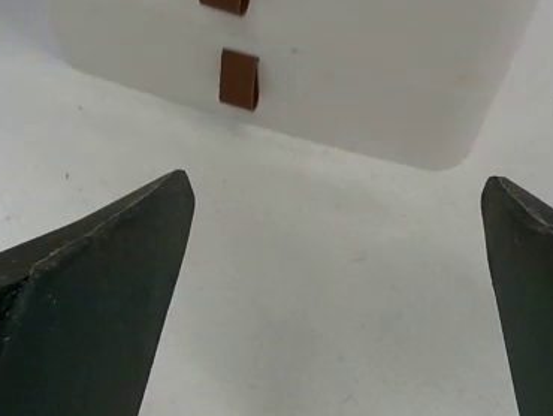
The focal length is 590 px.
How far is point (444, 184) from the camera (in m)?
0.349
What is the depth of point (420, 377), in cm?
28.4
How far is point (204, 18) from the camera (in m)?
0.297
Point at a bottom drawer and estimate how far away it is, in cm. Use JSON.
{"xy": [317, 98], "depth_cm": 32.3}
